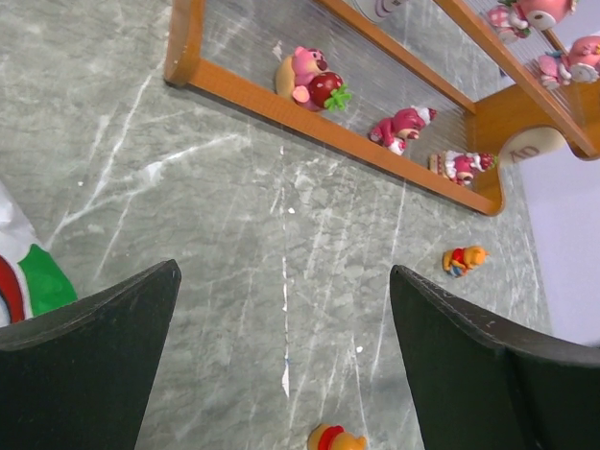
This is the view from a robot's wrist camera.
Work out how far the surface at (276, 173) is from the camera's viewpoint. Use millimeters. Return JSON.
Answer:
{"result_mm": 330}
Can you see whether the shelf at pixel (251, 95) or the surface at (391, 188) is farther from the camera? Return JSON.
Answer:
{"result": "surface at (391, 188)"}
